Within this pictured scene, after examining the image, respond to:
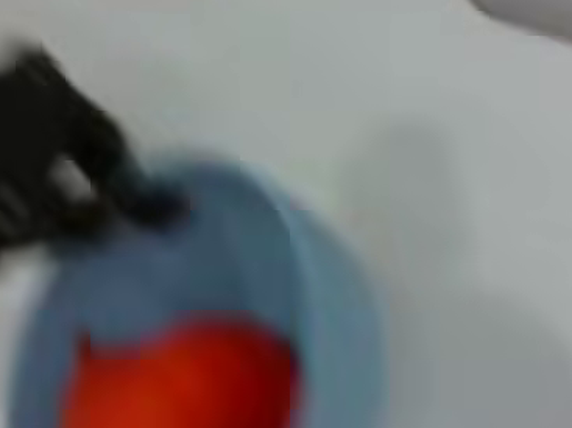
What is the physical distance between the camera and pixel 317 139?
517 millimetres

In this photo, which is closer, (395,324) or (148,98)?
(395,324)

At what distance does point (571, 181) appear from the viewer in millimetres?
442

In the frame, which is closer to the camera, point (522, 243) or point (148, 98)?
point (522, 243)

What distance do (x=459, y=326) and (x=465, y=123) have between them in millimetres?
121

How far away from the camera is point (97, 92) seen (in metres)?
0.61

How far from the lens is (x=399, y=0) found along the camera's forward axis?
1.860ft

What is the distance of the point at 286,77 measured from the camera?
1.835 feet

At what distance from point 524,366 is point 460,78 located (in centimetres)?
17.8

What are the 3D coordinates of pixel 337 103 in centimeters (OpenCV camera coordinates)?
(2.9, -6.3, 52.9)

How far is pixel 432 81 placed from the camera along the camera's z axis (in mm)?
513

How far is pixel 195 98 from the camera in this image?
0.58m

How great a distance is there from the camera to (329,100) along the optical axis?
1.750 feet

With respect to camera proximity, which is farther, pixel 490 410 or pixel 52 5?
pixel 52 5

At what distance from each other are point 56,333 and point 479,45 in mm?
276

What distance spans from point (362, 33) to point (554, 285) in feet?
0.70

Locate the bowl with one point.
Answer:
(331, 279)

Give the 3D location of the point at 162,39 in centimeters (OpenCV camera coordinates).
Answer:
(-8.2, -11.6, 62.7)
